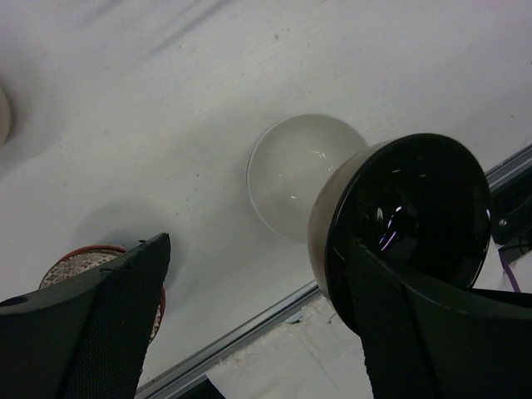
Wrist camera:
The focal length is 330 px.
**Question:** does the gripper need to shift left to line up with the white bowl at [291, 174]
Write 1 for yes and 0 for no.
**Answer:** 0

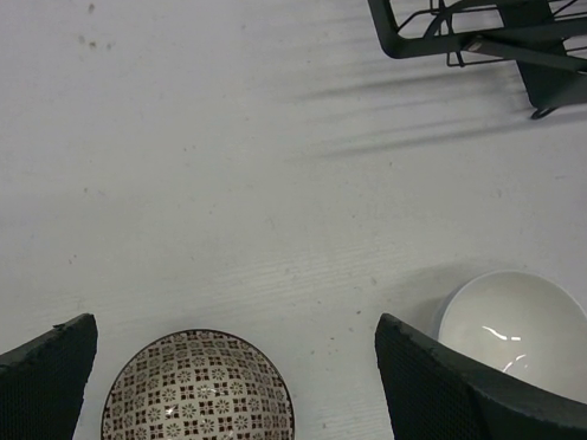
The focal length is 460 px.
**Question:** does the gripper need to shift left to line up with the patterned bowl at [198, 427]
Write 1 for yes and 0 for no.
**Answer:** 1

